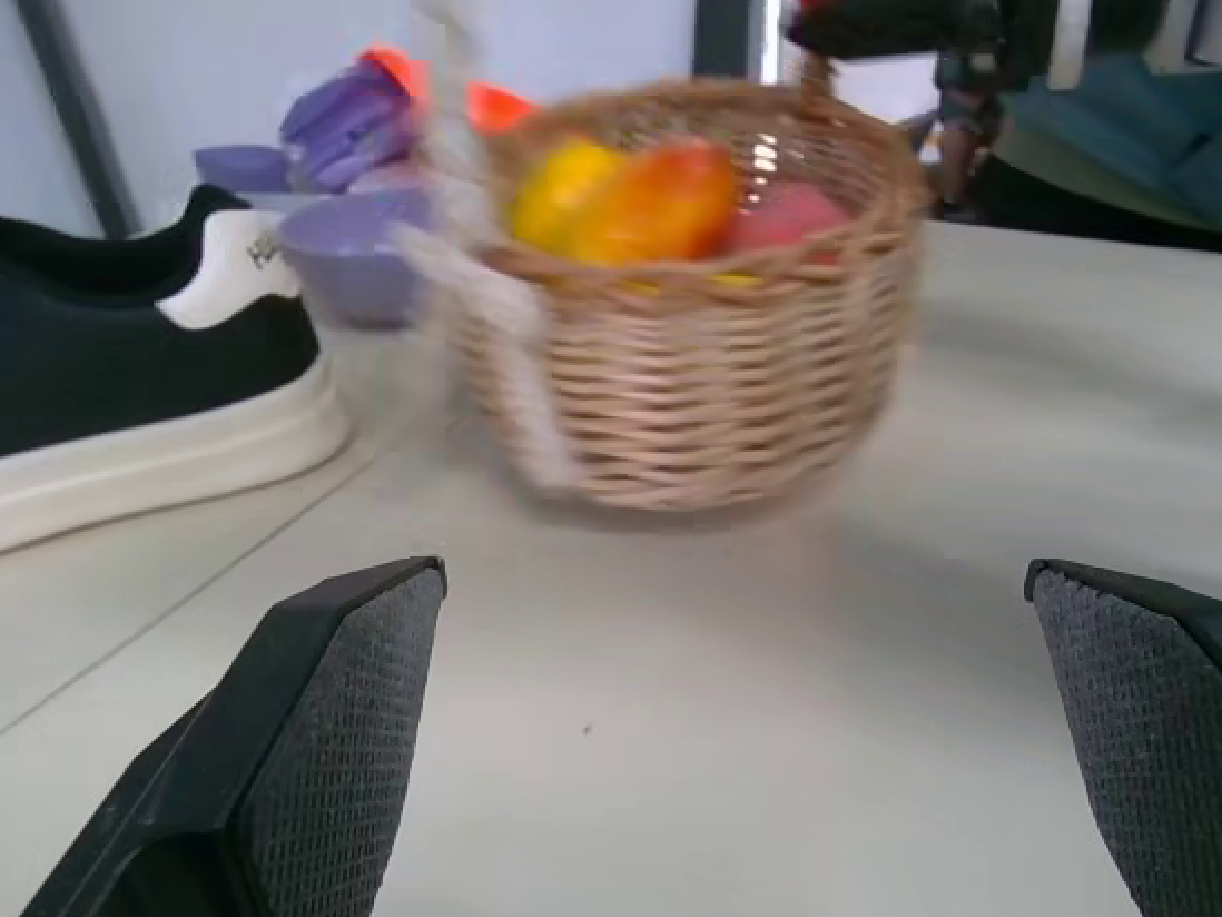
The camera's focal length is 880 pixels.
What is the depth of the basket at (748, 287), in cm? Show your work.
Actual span ≈ 16.2 cm
Edges: (449, 332), (918, 262)
Apparent span = √((918 - 449)² + (332 - 262)²) = 474 px
Depth = focal length · actual span / apparent span = 880 · 16.2 / 474 = 30.1 cm
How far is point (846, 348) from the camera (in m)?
0.297
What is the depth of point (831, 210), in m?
0.366
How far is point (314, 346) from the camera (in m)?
0.404
